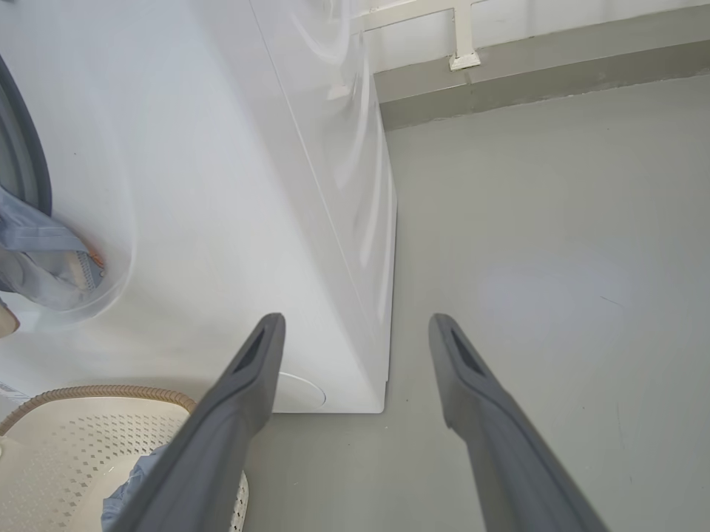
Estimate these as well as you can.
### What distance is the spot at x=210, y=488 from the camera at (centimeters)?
5.5 cm

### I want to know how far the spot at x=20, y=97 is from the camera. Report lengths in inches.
7.2 in

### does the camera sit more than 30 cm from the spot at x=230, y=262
No

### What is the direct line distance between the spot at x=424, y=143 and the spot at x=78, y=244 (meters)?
0.689 m

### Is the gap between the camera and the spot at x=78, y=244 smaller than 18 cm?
No

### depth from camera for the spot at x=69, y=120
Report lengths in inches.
7.4 in

